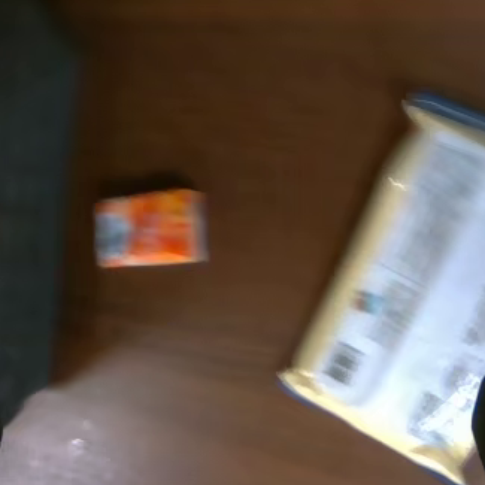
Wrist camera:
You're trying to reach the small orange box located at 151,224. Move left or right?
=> Left
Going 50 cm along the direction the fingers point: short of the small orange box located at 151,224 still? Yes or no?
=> No
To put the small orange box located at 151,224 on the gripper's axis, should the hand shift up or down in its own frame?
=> Down
